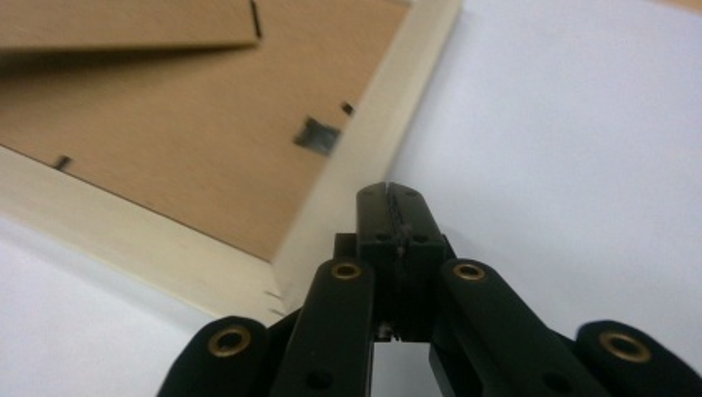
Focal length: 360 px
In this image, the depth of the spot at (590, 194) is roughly 15.8 cm.
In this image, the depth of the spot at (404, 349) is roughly 10.4 cm.
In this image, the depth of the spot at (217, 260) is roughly 12.2 cm.
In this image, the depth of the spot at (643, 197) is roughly 15.8 cm.
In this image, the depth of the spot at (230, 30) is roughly 19.4 cm.
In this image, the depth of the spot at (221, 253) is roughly 12.4 cm.
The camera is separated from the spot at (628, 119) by 17.8 cm.
